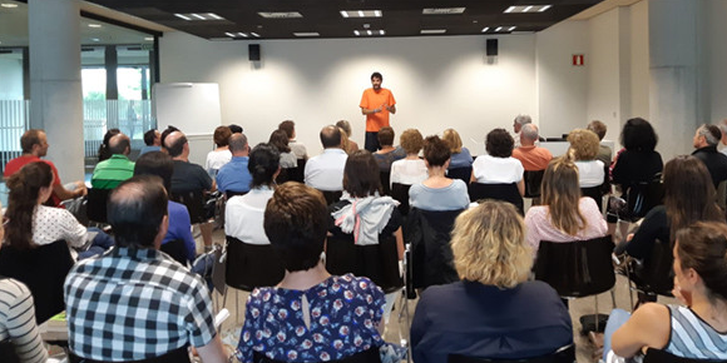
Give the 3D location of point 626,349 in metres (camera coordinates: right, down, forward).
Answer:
(0.84, 0.54, 2.03)

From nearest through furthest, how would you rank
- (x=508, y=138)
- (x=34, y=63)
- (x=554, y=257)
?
(x=554, y=257) → (x=508, y=138) → (x=34, y=63)

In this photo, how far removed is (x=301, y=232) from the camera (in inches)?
84.9

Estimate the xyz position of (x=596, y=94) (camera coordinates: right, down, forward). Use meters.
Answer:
(4.89, -1.83, 13.34)

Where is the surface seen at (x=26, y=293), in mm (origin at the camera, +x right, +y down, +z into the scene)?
(-1104, 368, 2080)

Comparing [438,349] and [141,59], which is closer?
[438,349]

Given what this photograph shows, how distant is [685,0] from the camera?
8641 millimetres

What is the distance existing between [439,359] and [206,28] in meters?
10.7

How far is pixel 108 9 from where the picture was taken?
34.5 ft

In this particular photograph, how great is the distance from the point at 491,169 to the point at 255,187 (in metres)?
2.38

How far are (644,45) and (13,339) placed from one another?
1123 cm

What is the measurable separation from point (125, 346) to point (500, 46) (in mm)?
13301

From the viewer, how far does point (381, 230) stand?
12.4ft

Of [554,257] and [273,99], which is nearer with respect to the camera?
[554,257]

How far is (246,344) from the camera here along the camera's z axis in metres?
2.03

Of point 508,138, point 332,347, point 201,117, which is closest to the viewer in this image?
point 332,347

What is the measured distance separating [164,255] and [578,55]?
13.1 meters

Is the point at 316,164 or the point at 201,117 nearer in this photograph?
the point at 316,164

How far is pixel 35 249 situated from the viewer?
316cm

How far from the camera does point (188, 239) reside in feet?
11.9

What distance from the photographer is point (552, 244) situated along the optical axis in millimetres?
3746

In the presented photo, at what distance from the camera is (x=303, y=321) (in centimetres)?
199

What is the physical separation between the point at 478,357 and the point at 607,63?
11706 mm
